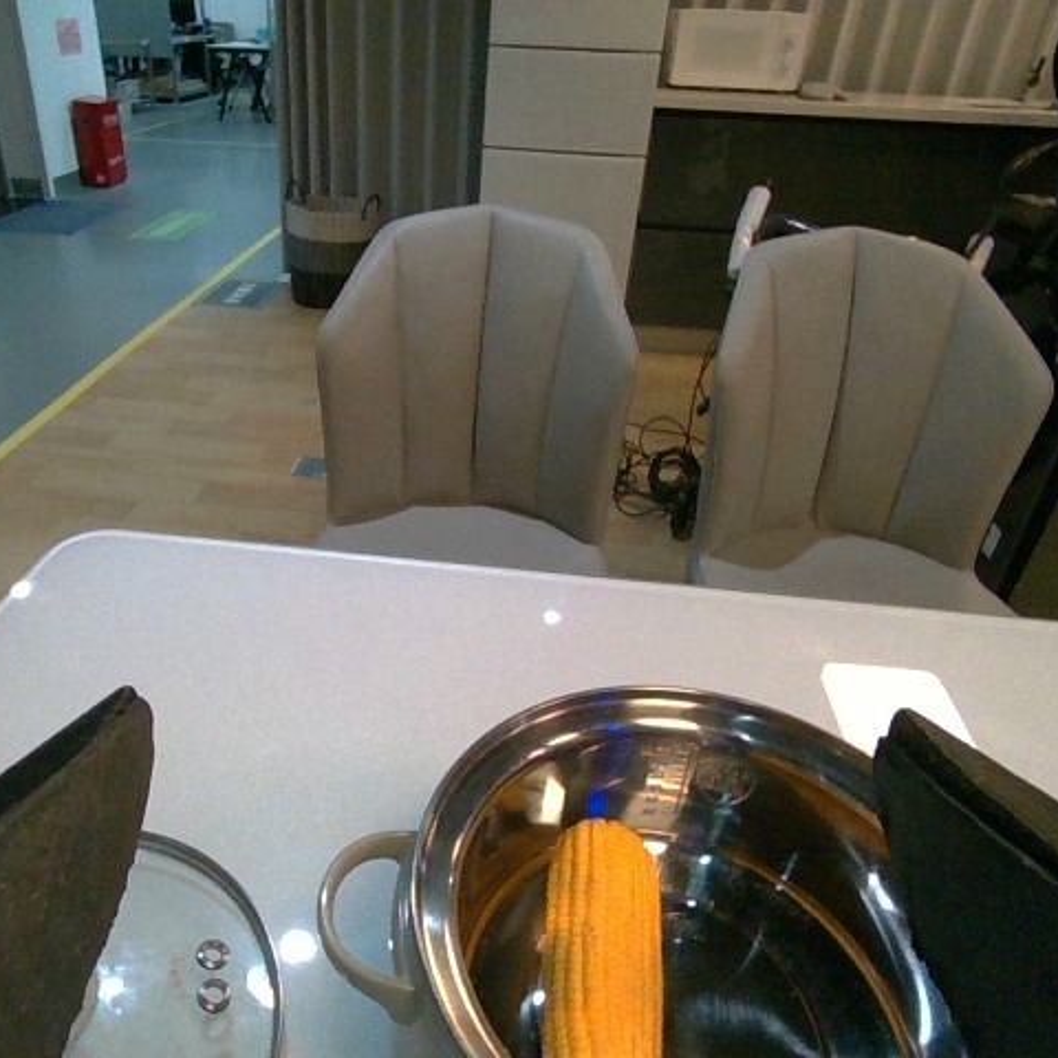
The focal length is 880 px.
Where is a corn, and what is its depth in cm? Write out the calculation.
Position in the image: (602, 937)
Edge pixels: (541, 937), (662, 937)
Apparent size = 662 − 541 = 121 px
True size ≈ 5.0 cm
Distance from the camera = focal length × true size ÷ apparent size = 880 × 5.0 ÷ 121 = 36.4 cm
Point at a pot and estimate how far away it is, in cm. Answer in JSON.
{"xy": [437, 893], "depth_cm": 34.4}
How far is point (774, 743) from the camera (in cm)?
41.6
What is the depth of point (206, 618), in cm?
71.8
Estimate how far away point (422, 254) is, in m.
1.343
